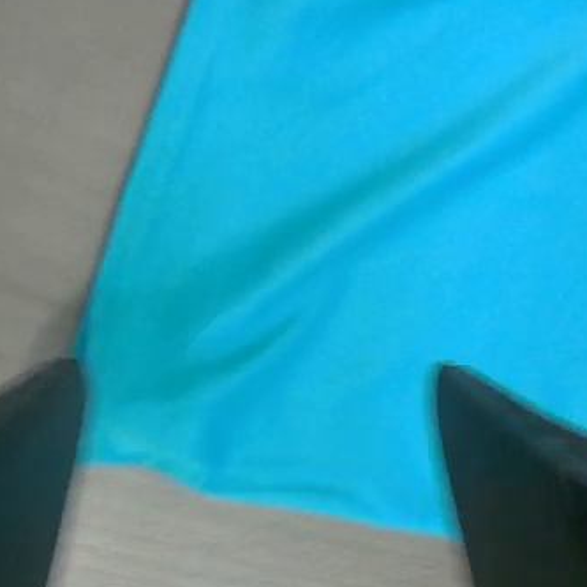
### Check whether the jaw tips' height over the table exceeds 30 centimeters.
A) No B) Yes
A

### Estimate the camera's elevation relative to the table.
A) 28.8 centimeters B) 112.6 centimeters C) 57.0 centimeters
A

